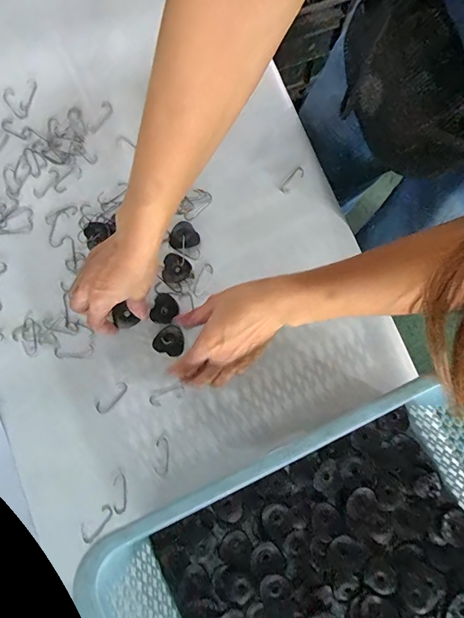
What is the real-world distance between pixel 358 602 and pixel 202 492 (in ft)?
0.76

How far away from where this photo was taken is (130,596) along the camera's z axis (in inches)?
13.79

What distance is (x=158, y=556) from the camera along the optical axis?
1.352 ft

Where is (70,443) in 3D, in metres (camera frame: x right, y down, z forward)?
(-0.181, 0.151, 0.437)

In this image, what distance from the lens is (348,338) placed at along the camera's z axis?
46.5 cm

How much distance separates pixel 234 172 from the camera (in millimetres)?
499

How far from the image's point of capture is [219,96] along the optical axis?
0.28 metres

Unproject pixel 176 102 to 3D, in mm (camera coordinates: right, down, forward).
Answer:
(-39, -145, 274)

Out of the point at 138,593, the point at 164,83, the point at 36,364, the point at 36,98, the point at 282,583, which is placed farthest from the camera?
the point at 36,98

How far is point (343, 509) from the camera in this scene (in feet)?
1.39

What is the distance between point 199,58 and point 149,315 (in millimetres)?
277

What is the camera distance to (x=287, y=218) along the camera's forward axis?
0.49 meters

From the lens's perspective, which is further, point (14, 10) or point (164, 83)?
point (14, 10)

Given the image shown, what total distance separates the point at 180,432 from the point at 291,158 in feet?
1.20

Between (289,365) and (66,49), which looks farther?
(66,49)

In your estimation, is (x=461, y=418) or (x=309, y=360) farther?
(x=309, y=360)

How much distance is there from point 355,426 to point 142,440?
0.24 metres

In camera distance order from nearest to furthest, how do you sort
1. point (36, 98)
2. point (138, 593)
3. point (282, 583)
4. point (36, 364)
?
point (138, 593) → point (282, 583) → point (36, 364) → point (36, 98)

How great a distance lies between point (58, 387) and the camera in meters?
0.45

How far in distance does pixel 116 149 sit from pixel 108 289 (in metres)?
0.22

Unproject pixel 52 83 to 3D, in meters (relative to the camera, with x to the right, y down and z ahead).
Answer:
(-0.237, -0.298, 0.516)

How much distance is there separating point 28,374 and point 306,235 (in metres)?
0.37

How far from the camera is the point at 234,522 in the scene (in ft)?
1.38
